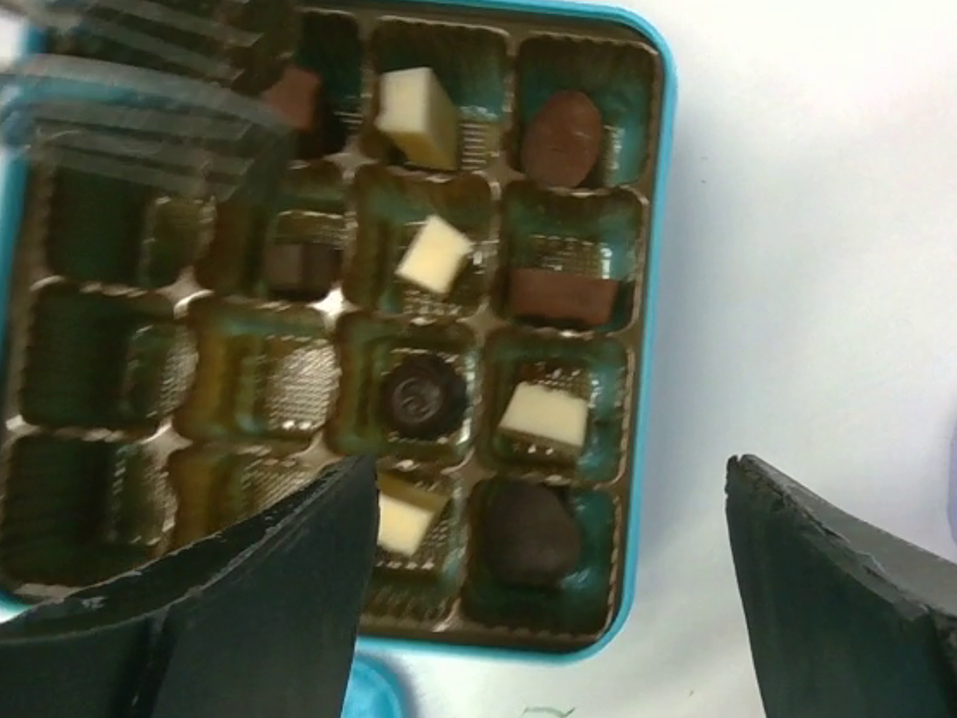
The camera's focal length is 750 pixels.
If the image gets a direction arrow showing which way the white block near (417,121) must move to reach the gripper, does it point right or left?
right
Answer true or false: in the wrist camera view, the gripper is to the left of the white block near (417,121).
false
